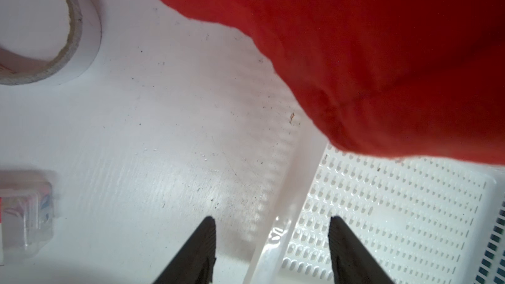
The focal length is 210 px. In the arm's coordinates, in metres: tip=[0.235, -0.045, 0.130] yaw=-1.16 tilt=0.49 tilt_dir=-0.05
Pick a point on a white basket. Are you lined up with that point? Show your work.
White basket: at (393, 206)
Where the gripper would land: (243, 160)
Offset right in the image ≈ 0.177 m
Offset up in the image ≈ -0.061 m
Image right, in the arm's axes = (cos(yaw), sin(yaw)) = (cos(-1.16), sin(-1.16)) = (0.399, -0.917)
Image up, in the arm's axes = (-sin(yaw), cos(yaw)) = (0.917, 0.399)
Move = offset right × image right + offset up × image up = 0.177 × (0.399, -0.917) + (-0.061) × (0.917, 0.399) = (0.015, -0.187) m
New position = tip + move = (0.235, -0.045) + (0.015, -0.187) = (0.250, -0.232) m
Distance to move = √(0.015² + (-0.187)²) = 0.188 m
Lined up (within 0.02 m)? 0.188 ≥ 0.02, so no
